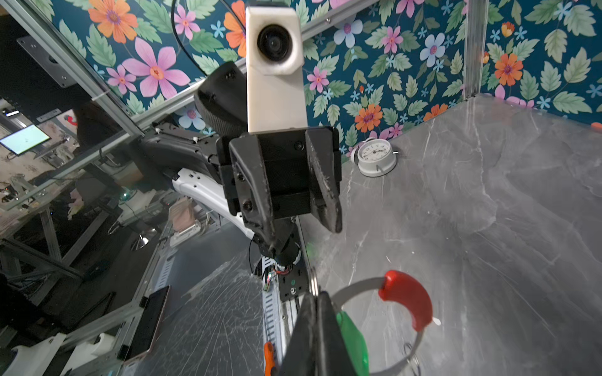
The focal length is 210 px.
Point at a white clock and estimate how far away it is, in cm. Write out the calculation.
Pixel: (375, 158)
Opposite edges: (364, 143), (387, 172)
Apparent size = sqrt((387 - 364)**2 + (172 - 143)**2) = 37 px
Physical size ~ 11.8 cm
Depth = focal length * physical size / apparent size = 210 * 11.8 / 37 = 67.0 cm
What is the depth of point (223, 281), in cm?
57.6
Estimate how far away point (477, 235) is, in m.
0.42
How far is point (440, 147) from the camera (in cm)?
61.9
